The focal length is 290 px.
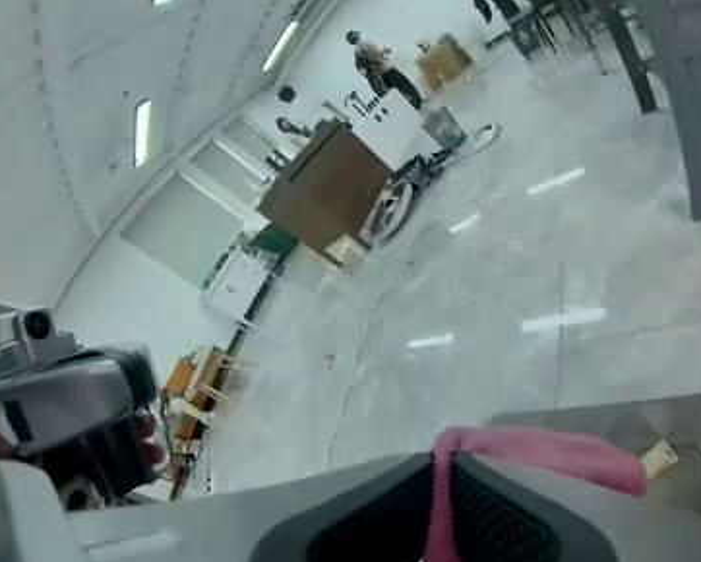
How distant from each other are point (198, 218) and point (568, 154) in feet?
18.181

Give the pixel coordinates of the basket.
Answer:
(700, 421)

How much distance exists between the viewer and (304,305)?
2602 mm

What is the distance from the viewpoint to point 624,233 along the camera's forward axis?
1.798 ft

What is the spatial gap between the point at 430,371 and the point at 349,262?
144.9 centimetres

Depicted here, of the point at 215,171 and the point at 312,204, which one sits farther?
the point at 215,171

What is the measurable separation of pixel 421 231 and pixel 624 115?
112.2cm

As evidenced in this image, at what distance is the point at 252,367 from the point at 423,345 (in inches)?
98.26

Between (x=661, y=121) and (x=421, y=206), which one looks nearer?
(x=661, y=121)

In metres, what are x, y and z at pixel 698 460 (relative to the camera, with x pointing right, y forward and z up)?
(0.532, 0.197, -0.289)

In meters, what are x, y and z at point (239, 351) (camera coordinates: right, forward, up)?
(-1.663, 4.348, -0.998)

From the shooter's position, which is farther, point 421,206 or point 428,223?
point 421,206

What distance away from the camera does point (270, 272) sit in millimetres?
5083

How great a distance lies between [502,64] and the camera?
2.618 meters

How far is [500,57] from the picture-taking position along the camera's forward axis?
2.956m

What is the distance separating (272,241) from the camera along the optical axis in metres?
5.237

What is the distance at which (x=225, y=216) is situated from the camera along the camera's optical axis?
5.462 meters

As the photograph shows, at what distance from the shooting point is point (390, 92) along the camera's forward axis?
339.8 centimetres
